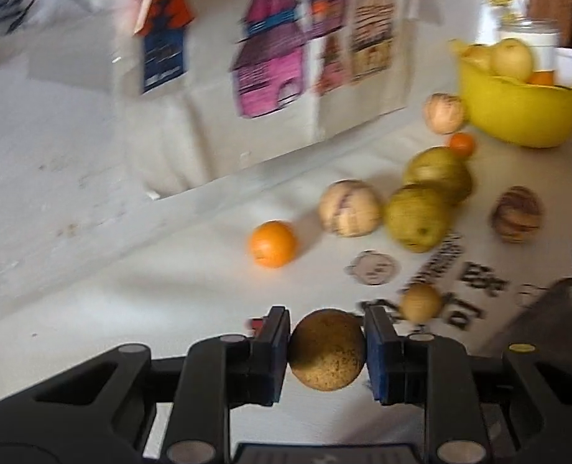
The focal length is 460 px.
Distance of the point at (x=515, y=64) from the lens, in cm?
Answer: 44.2 centimetres
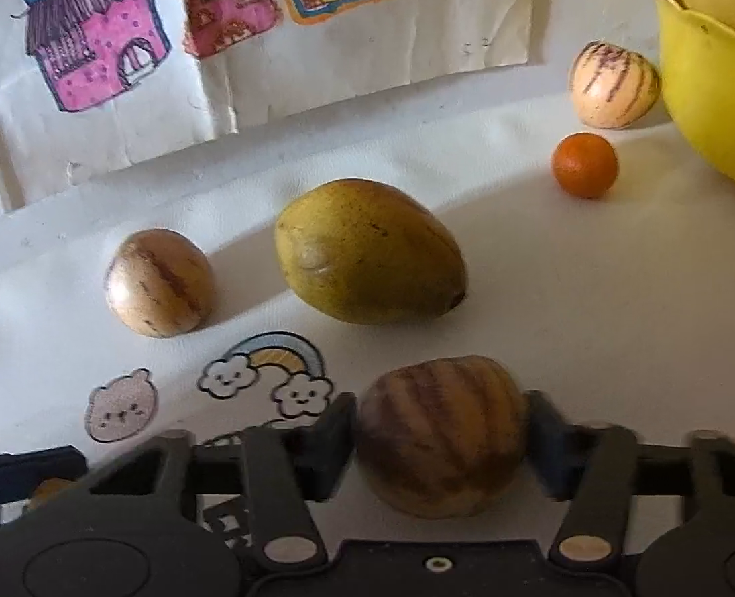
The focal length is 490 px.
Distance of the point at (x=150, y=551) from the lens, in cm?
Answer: 5.6 centimetres
